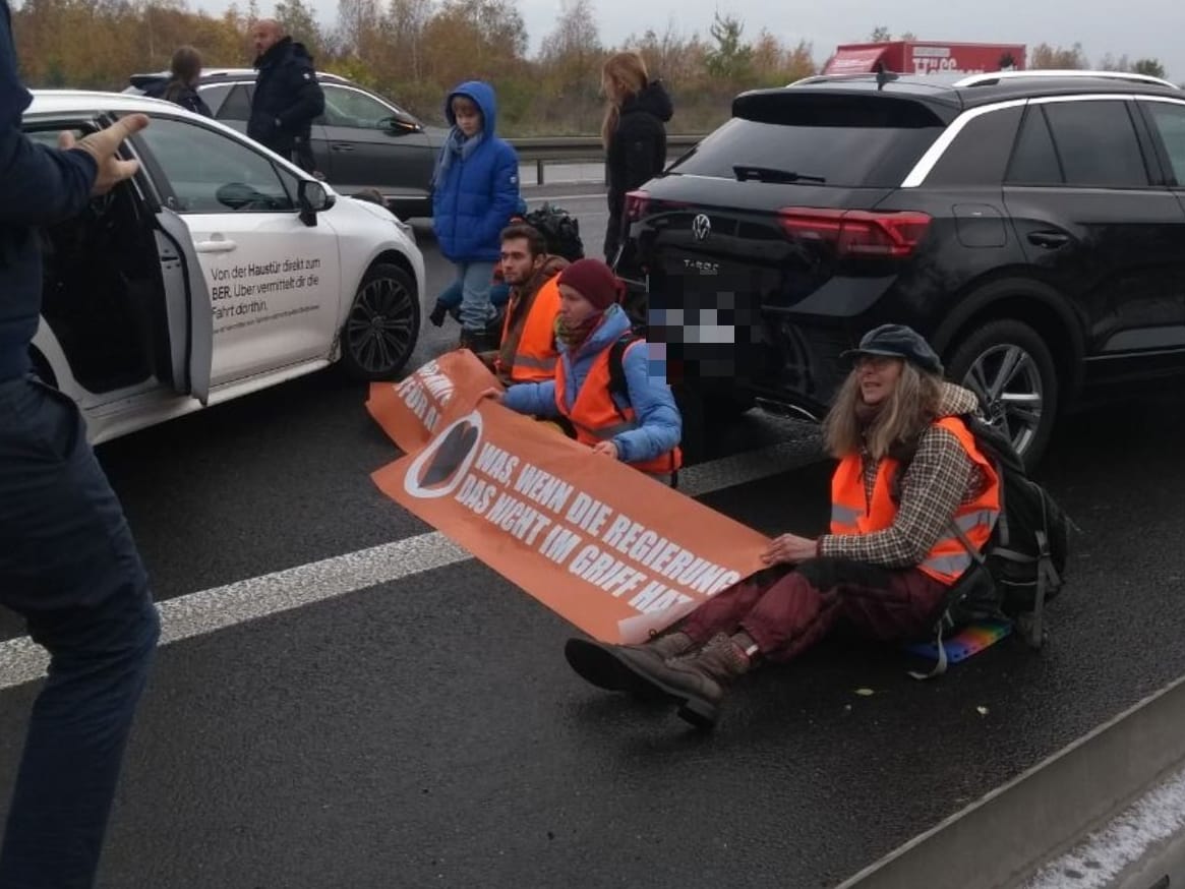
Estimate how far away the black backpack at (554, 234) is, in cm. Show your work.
Endpoints: (539, 207), (582, 258)
True size ≈ 30.4 cm
Size in the image = √((582 − 539)² + (258 − 207)²) = 67 px
Focal length ≈ 1530 px
Depth = focal length × true size / size in the image = 1530 × 30.4 / 67 = 694.2 cm
